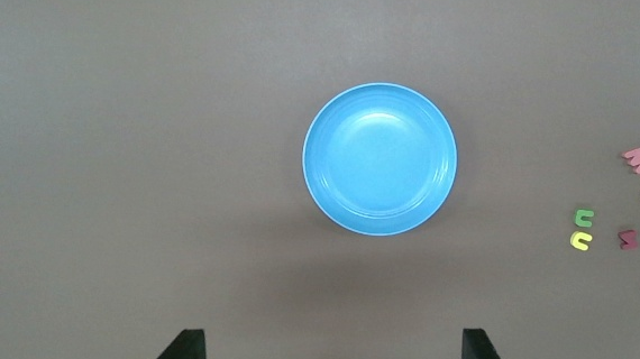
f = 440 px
Q1. How much more must the gripper move forward for its fingers to be level with the blue plate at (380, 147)? Report lengths in centimetres.
A1. about 41.8 cm

Q2. From the end effector's own viewpoint, up or down to point at the blue plate?
A2. up

Q3. distance left right from fingers to the blue plate? Report lengths in centimetres.
A3. 3.2 cm right

